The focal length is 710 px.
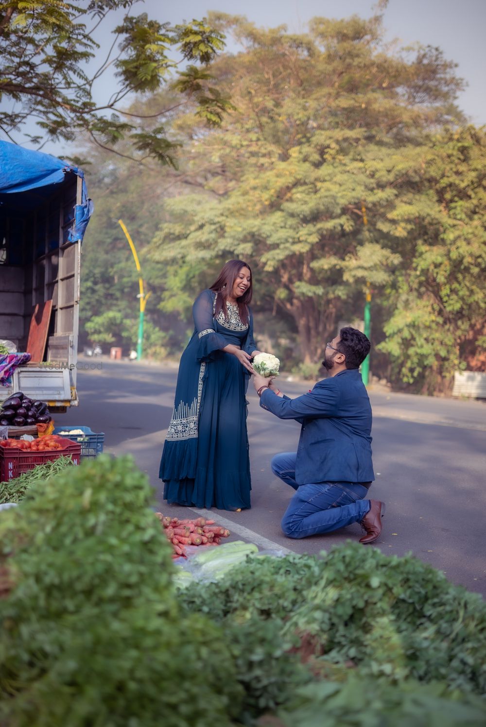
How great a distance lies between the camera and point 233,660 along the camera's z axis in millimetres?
2225

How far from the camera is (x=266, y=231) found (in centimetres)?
2595

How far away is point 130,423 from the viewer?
1298 centimetres

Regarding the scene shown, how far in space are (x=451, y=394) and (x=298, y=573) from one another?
78.5ft

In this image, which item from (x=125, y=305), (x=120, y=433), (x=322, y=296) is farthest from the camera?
(x=125, y=305)

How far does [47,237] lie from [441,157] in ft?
55.0

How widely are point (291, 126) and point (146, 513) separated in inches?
1040

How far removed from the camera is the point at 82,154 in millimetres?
55094

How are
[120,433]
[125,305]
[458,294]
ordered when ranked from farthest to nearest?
[125,305]
[458,294]
[120,433]

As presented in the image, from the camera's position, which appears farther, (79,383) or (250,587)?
(79,383)

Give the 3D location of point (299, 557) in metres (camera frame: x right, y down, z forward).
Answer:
(0.27, 0.94, 3.46)

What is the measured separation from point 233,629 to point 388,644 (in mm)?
608

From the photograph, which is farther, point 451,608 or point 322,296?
point 322,296

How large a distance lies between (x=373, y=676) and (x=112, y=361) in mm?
46360

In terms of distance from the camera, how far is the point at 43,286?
38.3ft

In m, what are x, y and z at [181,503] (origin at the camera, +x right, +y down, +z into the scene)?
(-0.56, 1.28, 6.52)

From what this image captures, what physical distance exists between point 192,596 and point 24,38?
32.0ft

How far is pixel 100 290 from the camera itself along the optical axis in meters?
55.9

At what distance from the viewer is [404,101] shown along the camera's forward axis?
90.0ft

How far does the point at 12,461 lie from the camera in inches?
242

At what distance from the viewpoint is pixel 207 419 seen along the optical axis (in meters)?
6.48

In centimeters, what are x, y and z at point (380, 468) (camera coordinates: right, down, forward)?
(179, 138, 929)
